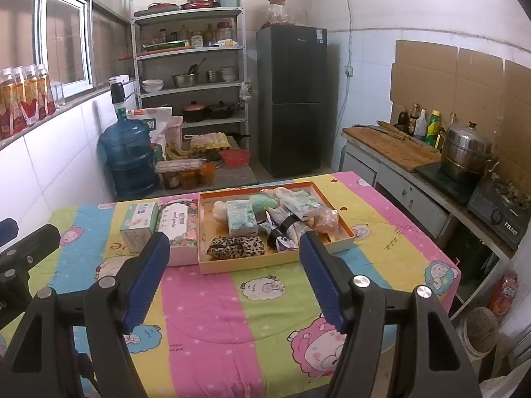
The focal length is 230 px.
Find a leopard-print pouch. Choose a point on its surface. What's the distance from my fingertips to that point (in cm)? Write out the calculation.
Where the fingertips would meet: at (237, 236), depth ≈ 12.9 cm
Leopard-print pouch: at (237, 247), depth ≈ 41.2 cm
Ahead = object depth - fingertip depth = 41.2 - 12.9 = 28.3 cm
Right of the fingertips ≈ 0.2 cm
Down from the fingertips ≈ 10.1 cm
Total distance = sqrt(ahead^2 + right^2 + down^2) = sqrt(28.3^2 + 0.2^2 + 10.1^2) = 30.0 cm
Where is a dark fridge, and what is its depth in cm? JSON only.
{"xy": [294, 104], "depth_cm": 204.4}
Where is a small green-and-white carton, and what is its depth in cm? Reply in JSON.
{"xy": [140, 224], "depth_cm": 41.9}
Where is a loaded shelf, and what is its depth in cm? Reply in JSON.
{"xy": [194, 87], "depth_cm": 199.8}
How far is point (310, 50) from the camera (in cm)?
180.6
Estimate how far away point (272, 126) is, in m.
2.10
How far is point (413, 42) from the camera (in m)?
1.05
